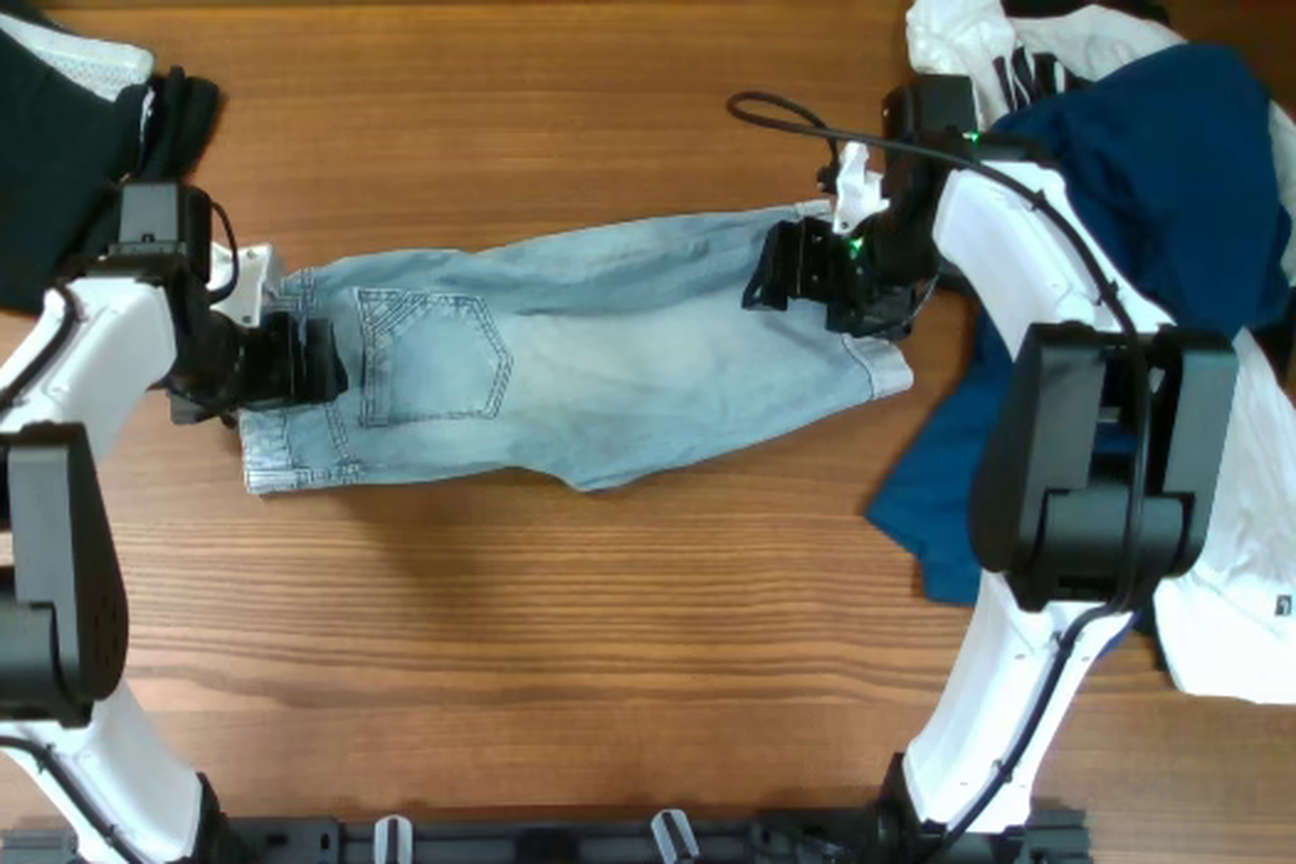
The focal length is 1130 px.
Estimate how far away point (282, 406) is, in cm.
83.3
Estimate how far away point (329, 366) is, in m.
0.842
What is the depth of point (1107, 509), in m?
0.527
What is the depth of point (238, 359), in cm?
80.0
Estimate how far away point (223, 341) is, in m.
0.781
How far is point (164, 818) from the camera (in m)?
0.646
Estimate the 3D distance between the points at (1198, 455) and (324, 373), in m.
0.558
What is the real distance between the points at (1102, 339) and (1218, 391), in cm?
5.3
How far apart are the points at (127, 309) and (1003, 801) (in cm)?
57.2
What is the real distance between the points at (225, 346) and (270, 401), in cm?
6.0
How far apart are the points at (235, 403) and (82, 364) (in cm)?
27.9
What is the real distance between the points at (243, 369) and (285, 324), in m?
0.049
